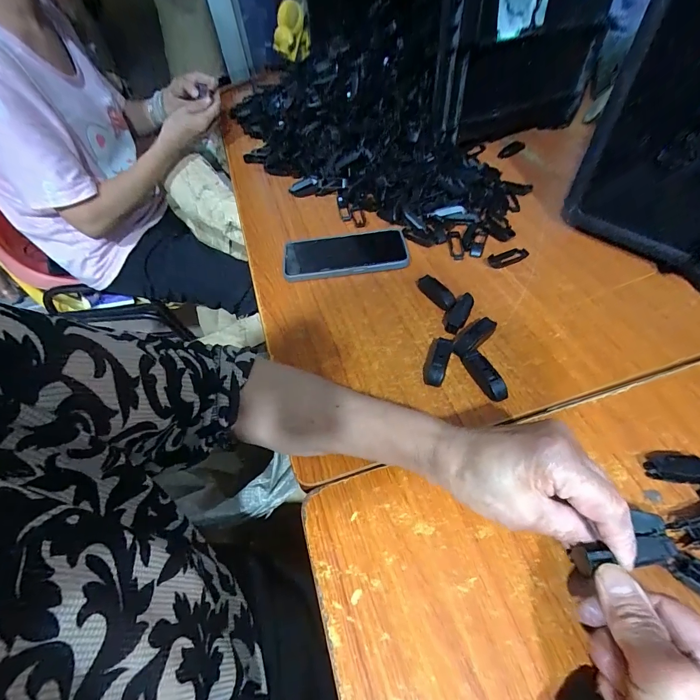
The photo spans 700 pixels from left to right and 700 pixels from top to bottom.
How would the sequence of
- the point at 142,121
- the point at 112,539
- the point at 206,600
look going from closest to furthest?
1. the point at 112,539
2. the point at 206,600
3. the point at 142,121

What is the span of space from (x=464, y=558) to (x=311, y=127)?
68.4 cm

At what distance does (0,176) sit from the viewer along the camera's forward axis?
23.67 inches

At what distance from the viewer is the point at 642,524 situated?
0.258 m

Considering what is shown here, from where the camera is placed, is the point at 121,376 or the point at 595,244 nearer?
the point at 121,376

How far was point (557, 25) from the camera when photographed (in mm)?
584

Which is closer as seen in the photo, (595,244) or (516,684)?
(516,684)

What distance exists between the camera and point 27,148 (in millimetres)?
530

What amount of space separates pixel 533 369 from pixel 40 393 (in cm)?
37.8

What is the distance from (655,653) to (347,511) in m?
0.188

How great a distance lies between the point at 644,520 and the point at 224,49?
131.5 cm

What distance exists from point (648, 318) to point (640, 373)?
0.277 feet

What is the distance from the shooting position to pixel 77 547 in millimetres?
173

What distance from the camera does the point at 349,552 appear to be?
0.272 metres

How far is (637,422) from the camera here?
318 mm

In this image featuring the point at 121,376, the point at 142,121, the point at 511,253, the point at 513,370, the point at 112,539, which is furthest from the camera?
the point at 142,121

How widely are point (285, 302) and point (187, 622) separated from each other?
0.314 m

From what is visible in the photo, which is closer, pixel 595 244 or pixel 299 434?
pixel 299 434

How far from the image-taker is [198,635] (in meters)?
0.220

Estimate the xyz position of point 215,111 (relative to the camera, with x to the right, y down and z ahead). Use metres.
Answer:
(-0.256, -0.455, 0.690)

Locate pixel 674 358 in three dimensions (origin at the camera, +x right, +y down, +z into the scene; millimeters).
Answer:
(320, 8, 357)

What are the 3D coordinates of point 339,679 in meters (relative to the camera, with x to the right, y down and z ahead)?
(-0.007, 0.209, 0.230)

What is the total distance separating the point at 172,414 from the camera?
25.7cm
